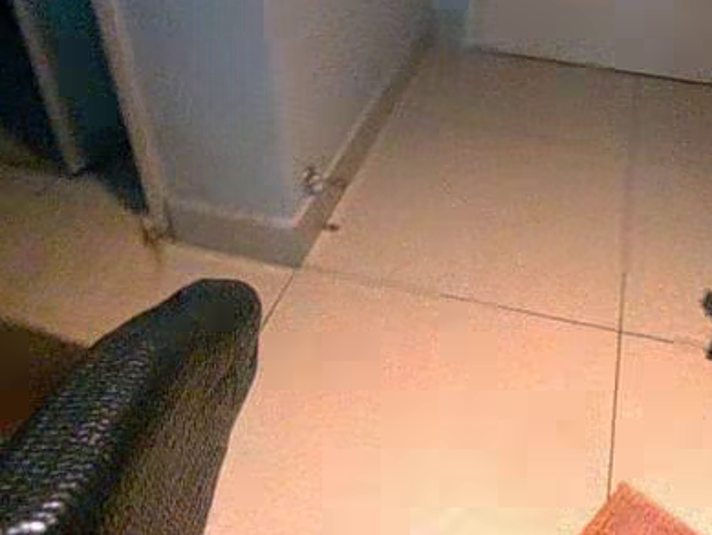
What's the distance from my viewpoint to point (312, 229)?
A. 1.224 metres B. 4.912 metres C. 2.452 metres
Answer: A
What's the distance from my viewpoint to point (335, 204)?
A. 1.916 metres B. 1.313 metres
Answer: B
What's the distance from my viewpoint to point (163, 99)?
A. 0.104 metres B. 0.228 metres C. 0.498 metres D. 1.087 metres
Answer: D
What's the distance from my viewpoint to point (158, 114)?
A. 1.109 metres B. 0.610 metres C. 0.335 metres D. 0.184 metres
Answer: A
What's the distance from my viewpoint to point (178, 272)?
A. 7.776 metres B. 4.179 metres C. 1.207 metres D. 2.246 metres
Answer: C
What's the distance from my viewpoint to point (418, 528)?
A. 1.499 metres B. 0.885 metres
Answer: B
